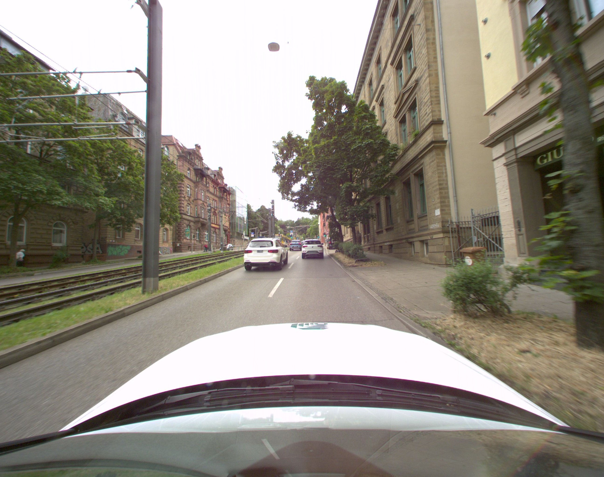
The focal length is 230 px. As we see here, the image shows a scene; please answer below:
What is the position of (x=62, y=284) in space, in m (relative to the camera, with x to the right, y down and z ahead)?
(-9.02, 1.74, 8.36)

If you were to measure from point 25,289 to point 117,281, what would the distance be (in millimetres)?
2291

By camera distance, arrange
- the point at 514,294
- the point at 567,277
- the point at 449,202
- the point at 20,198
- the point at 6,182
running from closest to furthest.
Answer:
the point at 567,277 < the point at 514,294 < the point at 449,202 < the point at 6,182 < the point at 20,198

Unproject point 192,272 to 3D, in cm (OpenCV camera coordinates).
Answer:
(-510, 155, 1017)

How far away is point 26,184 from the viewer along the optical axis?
13310 mm

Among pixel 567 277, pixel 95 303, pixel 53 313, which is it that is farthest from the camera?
pixel 95 303

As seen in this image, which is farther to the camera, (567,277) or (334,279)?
(334,279)

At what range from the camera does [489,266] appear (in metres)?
3.69

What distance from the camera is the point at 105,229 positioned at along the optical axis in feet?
84.4

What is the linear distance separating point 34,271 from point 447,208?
23.8 m

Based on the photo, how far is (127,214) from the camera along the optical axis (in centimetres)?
2283

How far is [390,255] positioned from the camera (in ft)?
50.2

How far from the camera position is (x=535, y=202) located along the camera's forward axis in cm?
580

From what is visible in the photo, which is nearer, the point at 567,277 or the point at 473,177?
the point at 567,277

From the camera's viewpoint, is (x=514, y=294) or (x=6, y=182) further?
(x=6, y=182)

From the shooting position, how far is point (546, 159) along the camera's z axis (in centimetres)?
546

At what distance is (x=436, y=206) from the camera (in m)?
9.61

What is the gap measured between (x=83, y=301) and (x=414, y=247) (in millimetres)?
13146

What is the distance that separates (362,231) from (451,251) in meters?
14.4

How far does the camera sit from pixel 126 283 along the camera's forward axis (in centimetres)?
873

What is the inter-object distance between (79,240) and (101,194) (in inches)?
355

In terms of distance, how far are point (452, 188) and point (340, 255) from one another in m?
8.97

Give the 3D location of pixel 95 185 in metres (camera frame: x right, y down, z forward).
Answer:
(-15.68, -3.75, 16.78)
